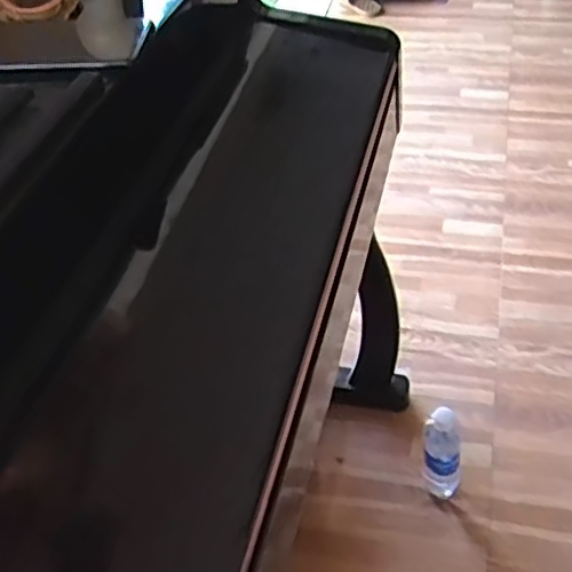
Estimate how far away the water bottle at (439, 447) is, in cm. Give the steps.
Endpoints: (440, 406), (443, 500)
Physical span ≈ 15.3 cm
Apparent span = √((443 - 440)² + (500 - 406)²) = 94 px
Focal length ≈ 710 px
Distance from the camera = focal length × physical span / apparent span = 710 × 15.3 / 94 = 115.6 cm
